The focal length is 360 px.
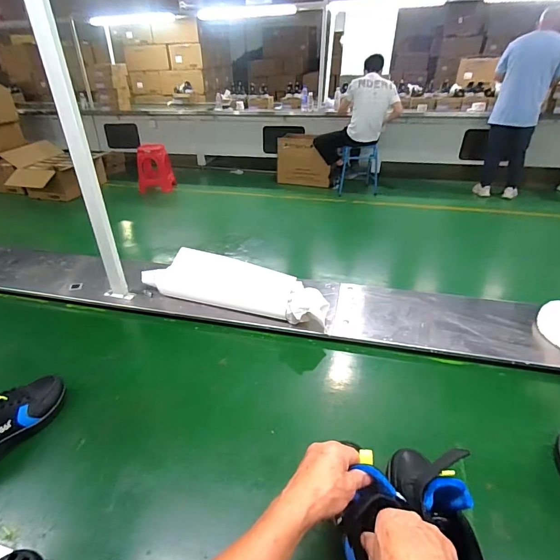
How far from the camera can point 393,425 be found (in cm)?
69.2

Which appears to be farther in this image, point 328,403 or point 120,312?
point 120,312

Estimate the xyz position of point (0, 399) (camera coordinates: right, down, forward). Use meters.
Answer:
(-0.506, 0.218, 0.619)

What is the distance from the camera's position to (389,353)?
84.4 centimetres

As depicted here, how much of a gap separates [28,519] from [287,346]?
572 mm

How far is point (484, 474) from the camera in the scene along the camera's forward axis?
0.609 meters

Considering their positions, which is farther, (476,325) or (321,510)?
(476,325)

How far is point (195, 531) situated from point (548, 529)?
1.758 ft

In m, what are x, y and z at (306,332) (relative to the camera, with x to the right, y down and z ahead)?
(0.065, 0.137, 0.905)

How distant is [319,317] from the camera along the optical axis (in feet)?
2.770

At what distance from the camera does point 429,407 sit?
722 millimetres

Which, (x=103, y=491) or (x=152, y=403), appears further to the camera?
(x=152, y=403)

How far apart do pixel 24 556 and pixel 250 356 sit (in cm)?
53.6

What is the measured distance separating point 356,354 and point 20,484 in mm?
694

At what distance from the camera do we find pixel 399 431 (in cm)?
68.2

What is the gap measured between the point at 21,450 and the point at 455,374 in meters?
0.877

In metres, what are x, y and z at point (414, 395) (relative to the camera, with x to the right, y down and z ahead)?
(0.273, 0.239, 0.742)

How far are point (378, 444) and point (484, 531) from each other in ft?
0.624

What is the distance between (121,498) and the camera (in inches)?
22.21

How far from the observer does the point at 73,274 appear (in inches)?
43.32

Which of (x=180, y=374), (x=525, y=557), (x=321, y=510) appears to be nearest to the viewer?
(x=321, y=510)

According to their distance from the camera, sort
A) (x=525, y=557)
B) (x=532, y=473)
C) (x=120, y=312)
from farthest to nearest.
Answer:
(x=120, y=312) > (x=532, y=473) > (x=525, y=557)

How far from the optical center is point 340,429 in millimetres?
670
